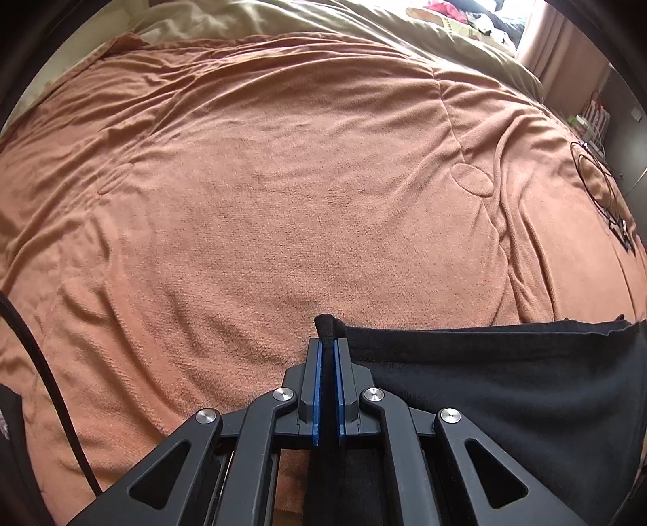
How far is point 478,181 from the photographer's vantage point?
8.19 inches

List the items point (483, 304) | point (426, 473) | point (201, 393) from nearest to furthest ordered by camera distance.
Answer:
1. point (426, 473)
2. point (201, 393)
3. point (483, 304)

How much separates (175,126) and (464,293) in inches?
13.74

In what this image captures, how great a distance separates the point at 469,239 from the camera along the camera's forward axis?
0.173 metres

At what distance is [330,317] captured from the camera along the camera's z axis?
5.29 inches

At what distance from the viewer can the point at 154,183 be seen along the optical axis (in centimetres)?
18.0

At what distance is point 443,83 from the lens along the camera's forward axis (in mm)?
270

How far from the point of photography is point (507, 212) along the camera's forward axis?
0.185m

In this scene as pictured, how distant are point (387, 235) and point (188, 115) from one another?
0.938 ft

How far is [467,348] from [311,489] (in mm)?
116

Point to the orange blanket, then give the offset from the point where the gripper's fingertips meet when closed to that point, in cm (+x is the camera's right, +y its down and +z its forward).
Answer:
(283,181), offset (-3.2, -11.4, 5.5)

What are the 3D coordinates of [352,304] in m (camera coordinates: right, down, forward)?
(0.016, 0.013, 0.144)

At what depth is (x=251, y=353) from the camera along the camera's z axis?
0.125 metres

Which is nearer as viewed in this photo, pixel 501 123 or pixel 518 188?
pixel 518 188

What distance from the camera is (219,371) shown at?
0.117 m

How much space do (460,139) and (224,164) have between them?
10.45 inches

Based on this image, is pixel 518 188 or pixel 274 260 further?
pixel 518 188

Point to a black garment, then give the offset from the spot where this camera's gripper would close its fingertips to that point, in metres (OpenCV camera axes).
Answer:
[505,388], offset (0.112, 0.031, -0.016)

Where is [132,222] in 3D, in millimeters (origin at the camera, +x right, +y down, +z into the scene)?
(-160, -49, 160)
